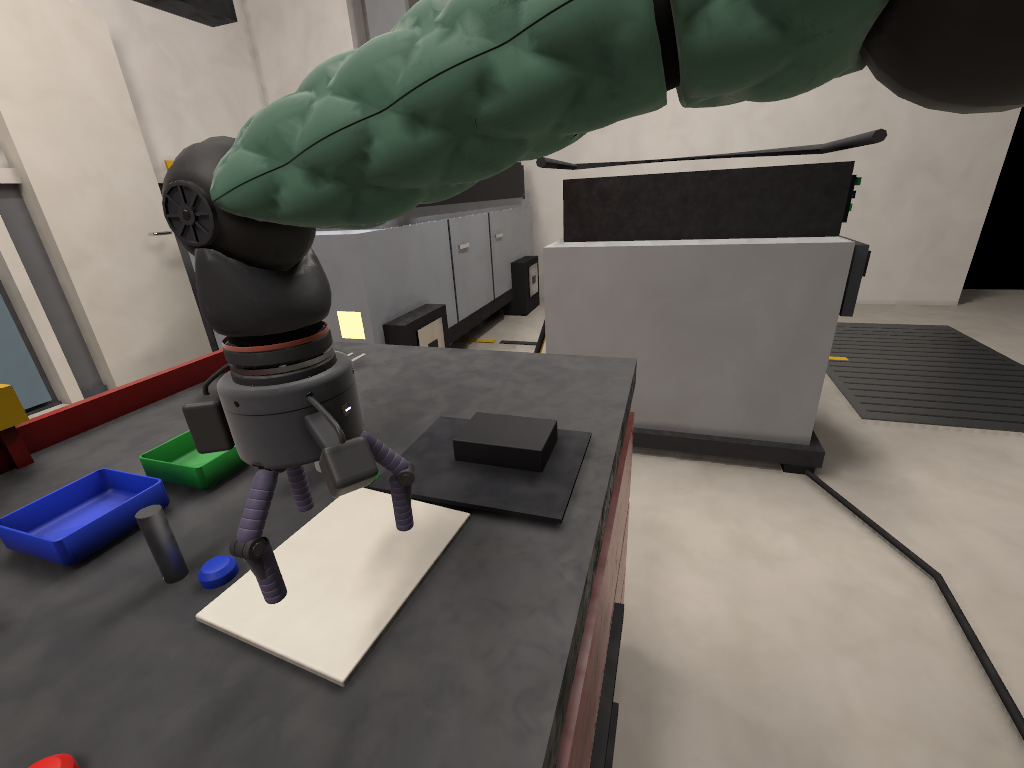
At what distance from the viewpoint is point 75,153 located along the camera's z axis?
2858 mm

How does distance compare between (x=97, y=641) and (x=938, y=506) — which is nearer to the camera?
(x=97, y=641)

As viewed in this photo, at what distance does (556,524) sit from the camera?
53.4cm

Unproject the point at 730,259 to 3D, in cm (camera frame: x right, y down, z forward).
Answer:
(88.6, -50.5, 185.6)

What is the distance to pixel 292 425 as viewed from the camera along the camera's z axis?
279mm

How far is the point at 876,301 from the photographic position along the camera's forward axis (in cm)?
461.6

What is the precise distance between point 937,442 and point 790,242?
1.377 meters

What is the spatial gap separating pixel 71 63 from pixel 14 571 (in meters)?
3.820

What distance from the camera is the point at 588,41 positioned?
0.539 ft

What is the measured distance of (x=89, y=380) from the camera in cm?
312.8

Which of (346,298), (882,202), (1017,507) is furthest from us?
(882,202)

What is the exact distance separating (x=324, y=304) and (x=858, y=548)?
2.017 m

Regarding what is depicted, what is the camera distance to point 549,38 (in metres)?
0.166

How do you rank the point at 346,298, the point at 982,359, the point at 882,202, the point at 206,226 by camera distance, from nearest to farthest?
the point at 206,226, the point at 346,298, the point at 982,359, the point at 882,202

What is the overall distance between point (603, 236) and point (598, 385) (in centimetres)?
146.9

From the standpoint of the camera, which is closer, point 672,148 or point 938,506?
point 938,506

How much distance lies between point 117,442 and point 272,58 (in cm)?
469.2

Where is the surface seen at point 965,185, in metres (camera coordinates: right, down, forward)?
(4.035, -1.766, 4.074)

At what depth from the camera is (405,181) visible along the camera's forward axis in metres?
0.210

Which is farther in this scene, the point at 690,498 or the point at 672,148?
the point at 672,148

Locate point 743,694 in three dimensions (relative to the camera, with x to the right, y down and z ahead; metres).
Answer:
(0.604, 0.810, 1.195)

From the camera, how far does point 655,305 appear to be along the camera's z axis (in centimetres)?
201.8

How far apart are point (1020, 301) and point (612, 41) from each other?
6530 mm
